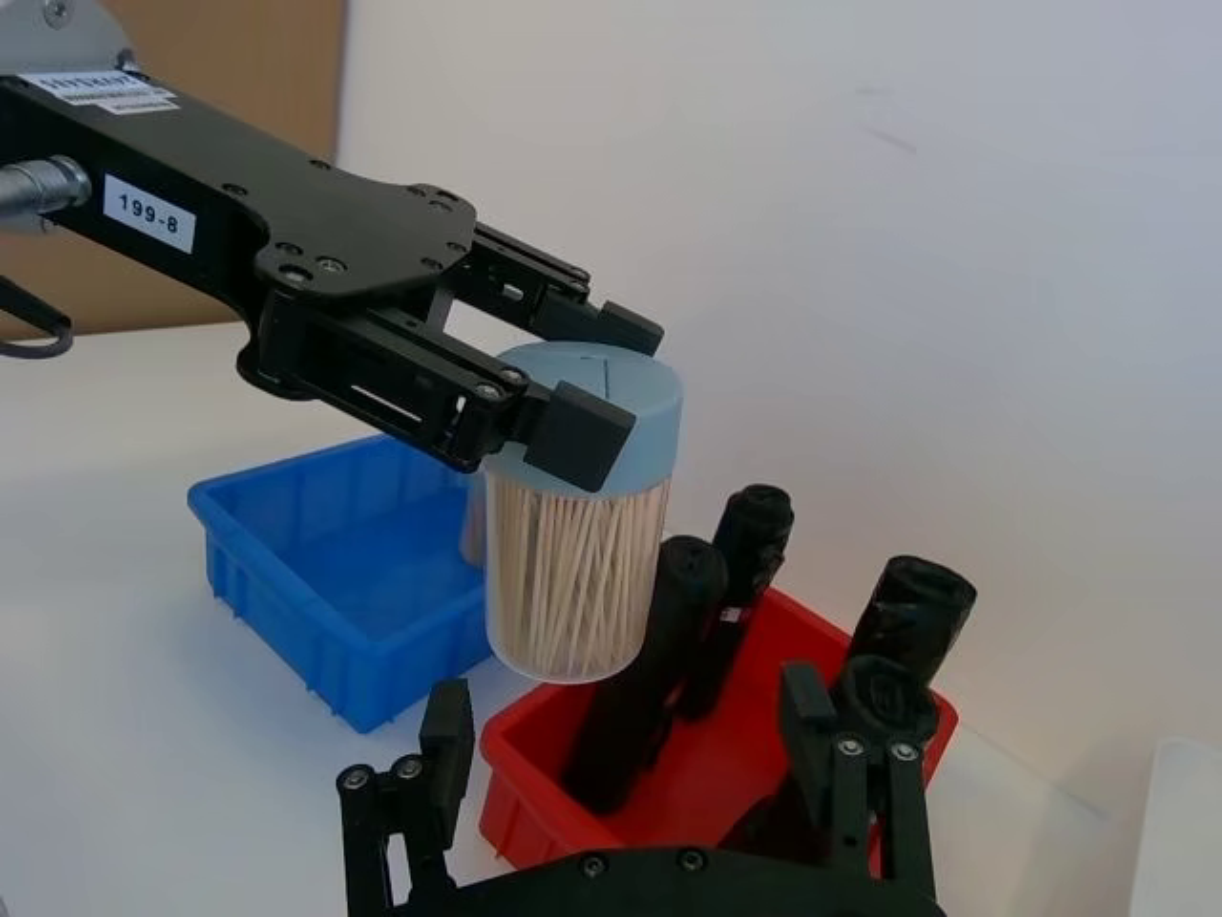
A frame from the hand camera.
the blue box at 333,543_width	16.0 centimeters
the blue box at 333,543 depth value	53.3 centimeters
